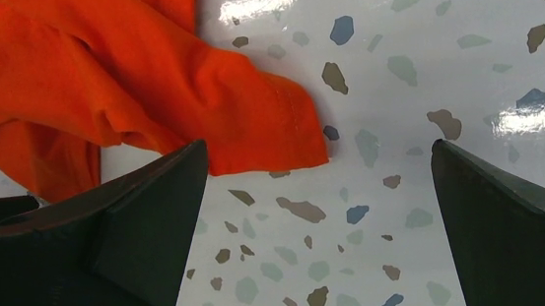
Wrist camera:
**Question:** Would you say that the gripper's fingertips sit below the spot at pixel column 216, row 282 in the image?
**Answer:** no

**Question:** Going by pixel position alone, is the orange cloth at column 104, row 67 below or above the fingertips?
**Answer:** above

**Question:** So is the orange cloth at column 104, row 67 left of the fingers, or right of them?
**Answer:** left

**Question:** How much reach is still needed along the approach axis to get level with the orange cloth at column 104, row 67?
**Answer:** ~0.066 metres

